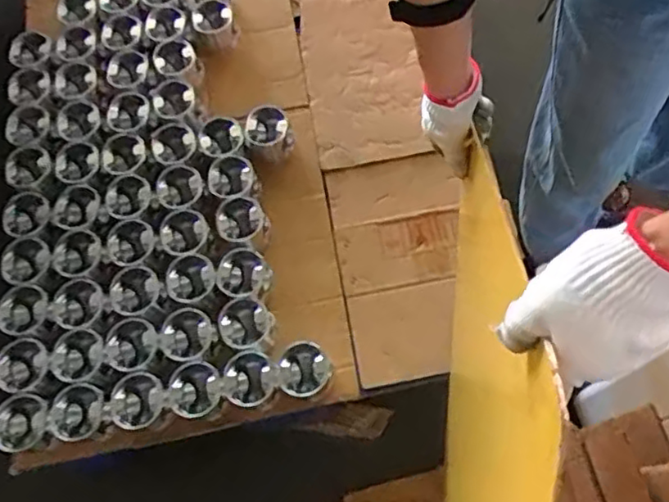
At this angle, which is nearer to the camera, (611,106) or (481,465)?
(611,106)

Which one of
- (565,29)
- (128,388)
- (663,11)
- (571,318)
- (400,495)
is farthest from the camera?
(400,495)

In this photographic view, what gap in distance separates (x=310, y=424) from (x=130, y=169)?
1.713ft

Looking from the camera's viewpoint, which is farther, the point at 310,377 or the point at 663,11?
the point at 310,377

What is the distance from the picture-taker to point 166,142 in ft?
3.661

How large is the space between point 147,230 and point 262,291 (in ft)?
0.695

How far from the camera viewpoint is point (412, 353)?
0.996 metres

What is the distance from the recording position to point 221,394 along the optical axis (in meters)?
0.948

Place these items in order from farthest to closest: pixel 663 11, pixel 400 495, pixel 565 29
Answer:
pixel 400 495, pixel 565 29, pixel 663 11

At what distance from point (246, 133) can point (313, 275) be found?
27.2 centimetres

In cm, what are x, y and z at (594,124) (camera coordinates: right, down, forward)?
(27.7, -13.5, 65.6)

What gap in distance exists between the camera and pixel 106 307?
40.58 inches

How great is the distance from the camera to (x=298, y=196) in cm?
110.3

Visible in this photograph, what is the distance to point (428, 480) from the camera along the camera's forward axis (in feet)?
3.560

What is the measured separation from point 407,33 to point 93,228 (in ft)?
2.181

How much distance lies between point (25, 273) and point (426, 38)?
77.8 cm

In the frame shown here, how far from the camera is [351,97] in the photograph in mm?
1171

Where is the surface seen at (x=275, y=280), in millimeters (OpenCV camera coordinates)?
(-93, 47, 1043)

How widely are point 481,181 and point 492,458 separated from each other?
13.84 inches

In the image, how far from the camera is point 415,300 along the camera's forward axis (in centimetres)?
102.5

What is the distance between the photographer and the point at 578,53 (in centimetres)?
60.2

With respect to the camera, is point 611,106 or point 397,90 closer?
point 611,106

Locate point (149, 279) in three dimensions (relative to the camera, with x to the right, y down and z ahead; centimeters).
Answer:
(-28.4, 4.4, 102.5)
